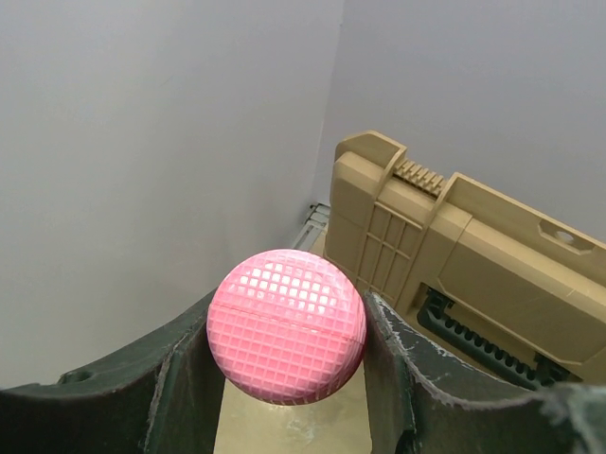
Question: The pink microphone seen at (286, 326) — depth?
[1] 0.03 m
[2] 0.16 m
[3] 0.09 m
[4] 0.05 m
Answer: 3

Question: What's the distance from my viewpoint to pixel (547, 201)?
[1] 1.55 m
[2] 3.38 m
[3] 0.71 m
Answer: 3

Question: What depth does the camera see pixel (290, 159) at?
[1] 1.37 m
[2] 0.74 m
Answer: 2

